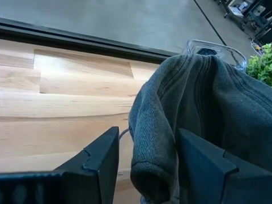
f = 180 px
What planar move lines the claw up with the hat at <150, 165>, no forward motion?
1 millimetre to the left, 7 millimetres down
